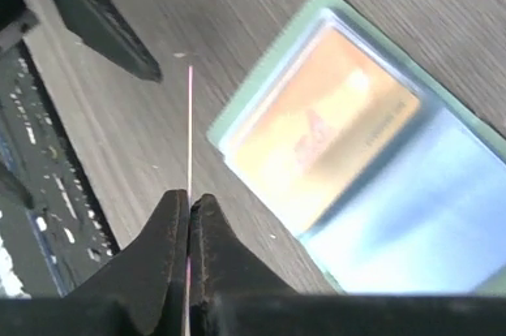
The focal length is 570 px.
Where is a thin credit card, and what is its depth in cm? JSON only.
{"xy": [338, 108], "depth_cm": 26.1}
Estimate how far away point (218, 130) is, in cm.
32.5
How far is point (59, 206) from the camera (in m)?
0.42
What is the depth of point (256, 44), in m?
0.31
